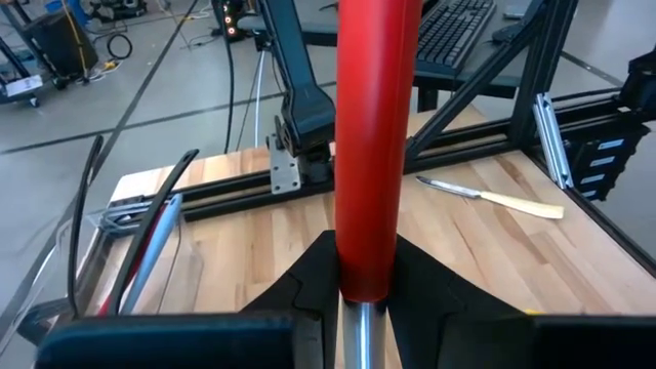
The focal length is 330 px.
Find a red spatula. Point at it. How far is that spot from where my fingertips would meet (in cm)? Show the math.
Where the fingertips would meet: at (361, 245), depth ≈ 11.0 cm
Red spatula: at (374, 144), depth ≈ 7.1 cm
Ahead = object depth - fingertip depth = 7.1 - 11.0 = -3.9 cm
Right of the fingertips ≈ -0.1 cm
Down from the fingertips ≈ -2.8 cm
Distance = √(ahead² + right² + down²) = √((-3.9)² + (-0.1)² + (-2.8)²) = 4.8 cm
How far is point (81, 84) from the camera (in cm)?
356.9
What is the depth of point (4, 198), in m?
2.243
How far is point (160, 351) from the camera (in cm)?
3.6
